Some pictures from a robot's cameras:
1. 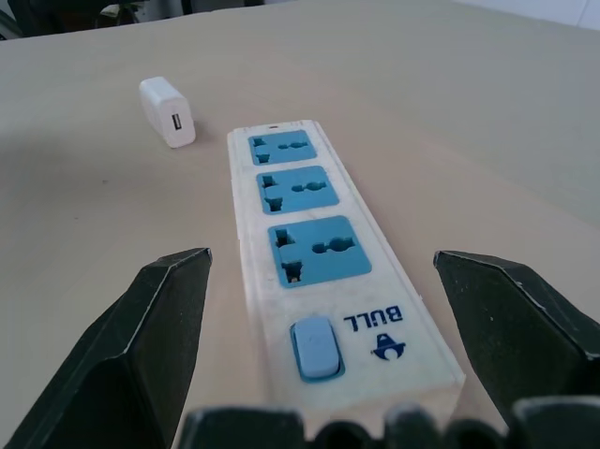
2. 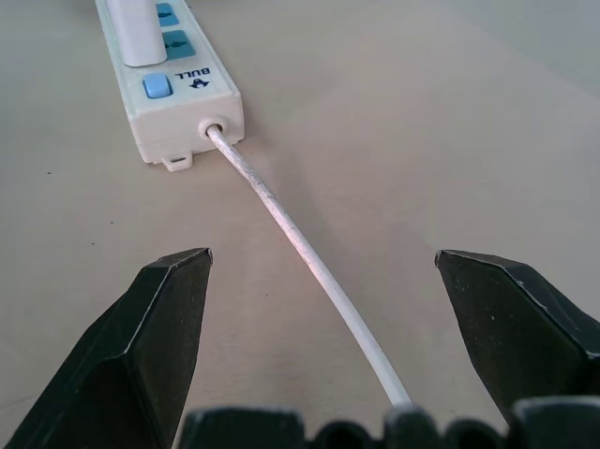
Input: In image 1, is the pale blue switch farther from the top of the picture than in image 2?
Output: Yes.
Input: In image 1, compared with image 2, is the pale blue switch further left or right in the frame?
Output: Right.
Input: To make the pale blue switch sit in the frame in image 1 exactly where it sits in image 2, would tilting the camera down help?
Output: Yes.
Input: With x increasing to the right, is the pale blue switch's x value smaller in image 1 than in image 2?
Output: No.
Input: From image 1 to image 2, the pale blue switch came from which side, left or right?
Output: Right.
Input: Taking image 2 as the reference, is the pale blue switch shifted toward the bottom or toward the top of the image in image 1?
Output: Toward the bottom.
